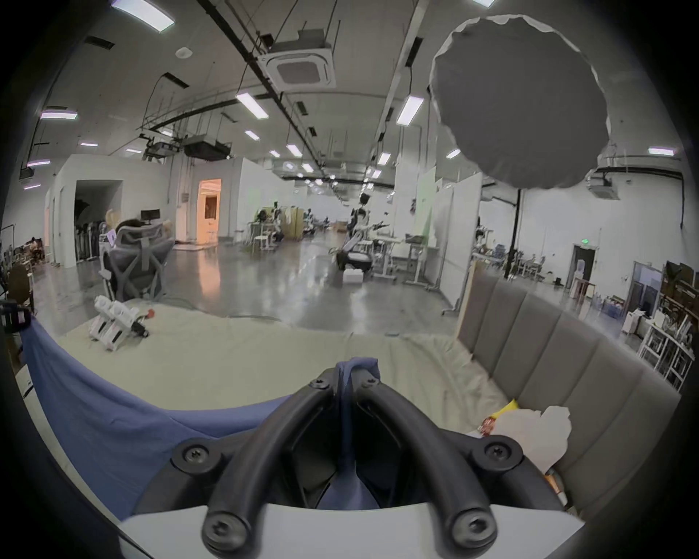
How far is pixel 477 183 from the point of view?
6.476 feet

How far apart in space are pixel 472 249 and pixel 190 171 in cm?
844.7

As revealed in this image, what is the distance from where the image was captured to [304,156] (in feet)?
21.557

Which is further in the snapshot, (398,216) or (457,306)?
(398,216)

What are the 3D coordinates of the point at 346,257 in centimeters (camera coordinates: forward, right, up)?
(385.4, -7.5, 41.9)

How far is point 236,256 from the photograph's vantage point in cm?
455.3

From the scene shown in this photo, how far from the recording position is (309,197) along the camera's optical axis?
6640mm

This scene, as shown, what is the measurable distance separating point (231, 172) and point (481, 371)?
7.581 metres

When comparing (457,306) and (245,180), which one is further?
(245,180)

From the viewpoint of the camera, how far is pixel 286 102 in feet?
12.341

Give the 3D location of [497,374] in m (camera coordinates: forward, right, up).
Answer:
(0.564, 0.524, -0.335)

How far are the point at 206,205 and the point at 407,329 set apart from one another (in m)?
7.284

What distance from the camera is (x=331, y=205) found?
21.779ft

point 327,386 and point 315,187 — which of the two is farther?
point 315,187

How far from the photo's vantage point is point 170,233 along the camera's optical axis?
5126 mm

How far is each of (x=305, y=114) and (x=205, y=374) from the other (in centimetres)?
745.7

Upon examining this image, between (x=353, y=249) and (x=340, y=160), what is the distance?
16.526 ft

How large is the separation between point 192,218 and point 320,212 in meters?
4.576

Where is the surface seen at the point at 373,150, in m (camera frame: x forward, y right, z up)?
(6.627, 0.870, 4.771)

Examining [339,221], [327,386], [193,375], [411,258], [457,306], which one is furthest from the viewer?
[339,221]

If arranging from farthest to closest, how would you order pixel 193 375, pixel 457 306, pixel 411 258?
pixel 411 258 > pixel 457 306 > pixel 193 375

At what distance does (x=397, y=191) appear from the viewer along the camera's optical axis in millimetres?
5317

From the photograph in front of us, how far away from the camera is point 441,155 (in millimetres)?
5513
